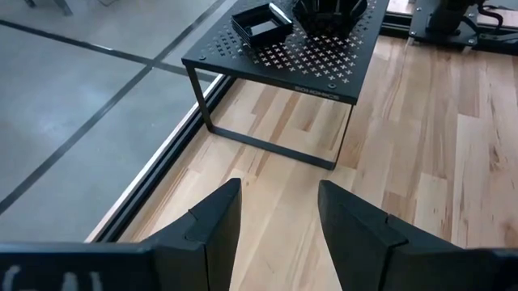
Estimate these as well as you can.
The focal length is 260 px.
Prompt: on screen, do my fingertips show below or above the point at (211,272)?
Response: Above.

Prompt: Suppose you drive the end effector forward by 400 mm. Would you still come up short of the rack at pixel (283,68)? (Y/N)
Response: N.

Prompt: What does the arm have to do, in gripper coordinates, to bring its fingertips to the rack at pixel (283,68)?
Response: Right: 17 mm, up: 38 mm, forward: 232 mm.

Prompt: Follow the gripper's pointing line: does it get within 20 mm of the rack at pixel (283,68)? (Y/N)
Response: N.

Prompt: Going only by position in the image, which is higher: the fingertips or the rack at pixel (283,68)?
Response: The rack at pixel (283,68).

